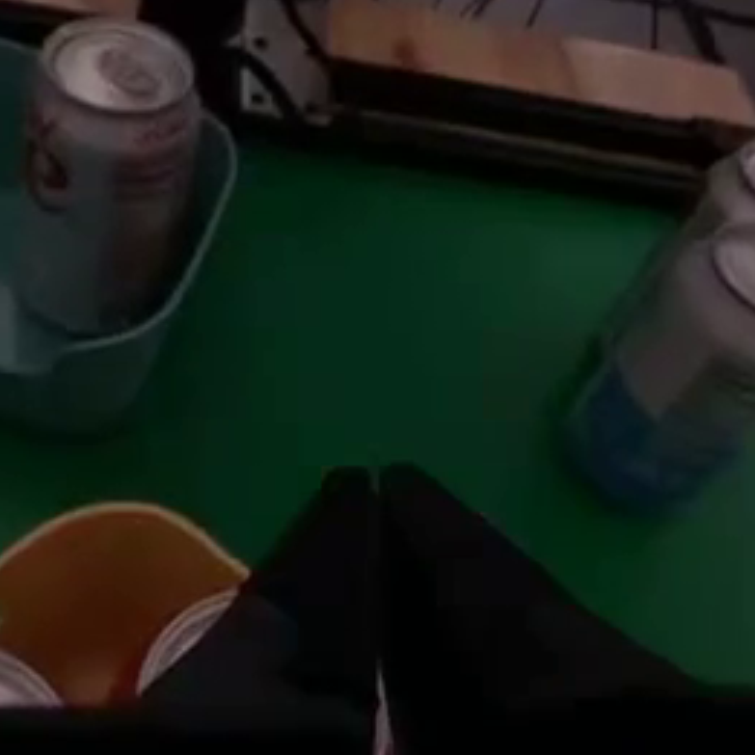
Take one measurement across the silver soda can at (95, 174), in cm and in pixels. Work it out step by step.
True size ≈ 6.1 cm
Edge pixels: (23, 163), (186, 190)
Size in the image = √((186 − 23)² + (190 − 163)²) = 165 px
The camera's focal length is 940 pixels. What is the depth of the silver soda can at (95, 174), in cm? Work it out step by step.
Distance = focal length × true size / size in the image = 940 × 6.1 / 165 = 34.8 cm
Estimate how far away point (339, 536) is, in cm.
8.3
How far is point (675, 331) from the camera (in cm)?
34.3
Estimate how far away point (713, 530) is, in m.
0.41
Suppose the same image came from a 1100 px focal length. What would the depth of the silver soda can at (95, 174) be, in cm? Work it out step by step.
Distance = focal length × true size / size in the image = 1100 × 6.1 / 165 = 40.7 cm
